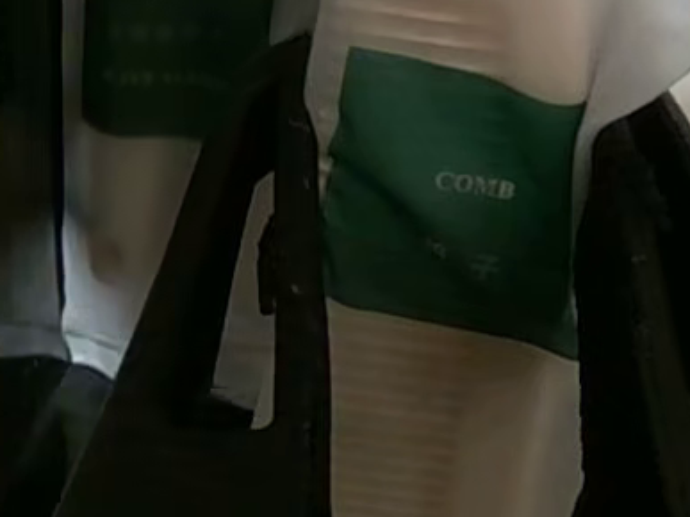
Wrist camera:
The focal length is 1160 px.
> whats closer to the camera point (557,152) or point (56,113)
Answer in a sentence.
I'd say point (557,152).
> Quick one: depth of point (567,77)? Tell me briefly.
0.112 metres from the camera.
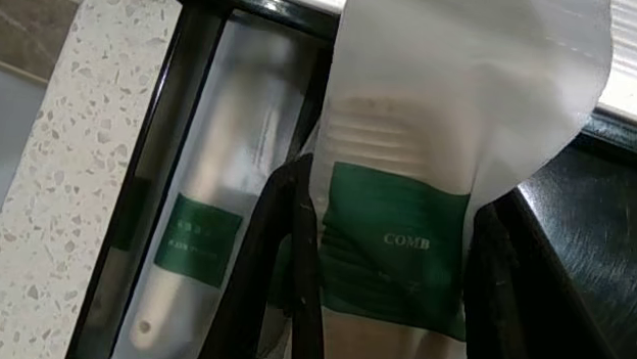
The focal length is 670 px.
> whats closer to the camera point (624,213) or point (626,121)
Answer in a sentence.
I'd say point (626,121).
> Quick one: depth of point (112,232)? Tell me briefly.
0.236 metres from the camera.
